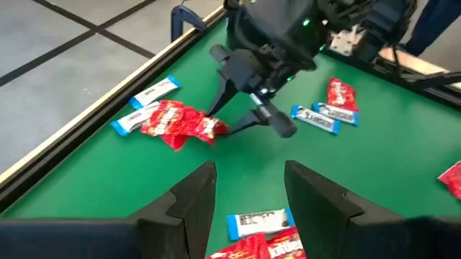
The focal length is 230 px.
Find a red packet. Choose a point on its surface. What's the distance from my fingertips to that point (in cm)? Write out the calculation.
Where the fingertips would meet: at (253, 172), depth ≈ 11.0 cm
Red packet: at (340, 92), depth ≈ 49.3 cm
Forward = object depth − fingertip depth = 49.3 − 11.0 = 38.3 cm
Right of the fingertips ≈ 22.0 cm
Down from the fingertips ≈ -10.2 cm
Distance = √(forward² + right² + down²) = √(38.3² + 22.0² + (-10.2)²) = 45.3 cm
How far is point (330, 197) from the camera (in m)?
0.07
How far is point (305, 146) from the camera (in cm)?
41.0
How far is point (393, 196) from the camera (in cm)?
37.8
